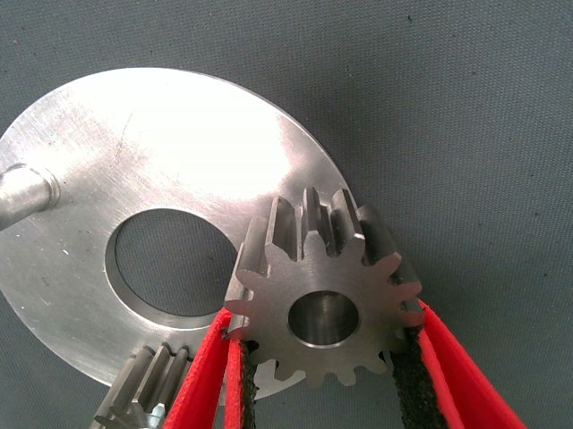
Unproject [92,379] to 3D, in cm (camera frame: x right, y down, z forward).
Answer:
(-8.8, 7.1, 15.3)

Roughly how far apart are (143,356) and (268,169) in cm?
9.0

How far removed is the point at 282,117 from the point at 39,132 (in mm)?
75

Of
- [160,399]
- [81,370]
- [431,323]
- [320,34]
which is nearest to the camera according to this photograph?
[431,323]

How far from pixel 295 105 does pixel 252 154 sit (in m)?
0.02

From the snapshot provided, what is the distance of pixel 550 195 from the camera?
114 mm

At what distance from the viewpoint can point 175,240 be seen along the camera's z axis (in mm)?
124

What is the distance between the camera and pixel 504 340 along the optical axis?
0.14 m

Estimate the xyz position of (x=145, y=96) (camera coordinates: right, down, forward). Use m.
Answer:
(-0.042, -0.036, 0.100)

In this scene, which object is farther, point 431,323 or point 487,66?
point 487,66

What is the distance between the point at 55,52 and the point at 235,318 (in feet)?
0.32

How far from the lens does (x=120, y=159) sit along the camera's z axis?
0.11 m

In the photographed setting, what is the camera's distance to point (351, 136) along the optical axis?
0.356 feet

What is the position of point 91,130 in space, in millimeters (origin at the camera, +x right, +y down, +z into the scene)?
(-60, -27, 104)

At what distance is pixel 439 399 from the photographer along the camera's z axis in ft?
0.20

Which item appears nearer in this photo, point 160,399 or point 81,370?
point 160,399

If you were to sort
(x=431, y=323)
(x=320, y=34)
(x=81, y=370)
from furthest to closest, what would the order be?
1. (x=81, y=370)
2. (x=320, y=34)
3. (x=431, y=323)

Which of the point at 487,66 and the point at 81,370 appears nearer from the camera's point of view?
the point at 487,66

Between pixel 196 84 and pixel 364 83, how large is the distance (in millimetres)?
49

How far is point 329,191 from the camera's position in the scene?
10.9cm

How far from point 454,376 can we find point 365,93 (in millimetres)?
79

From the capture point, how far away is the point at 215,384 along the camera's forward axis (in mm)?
71

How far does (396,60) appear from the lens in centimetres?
10.0
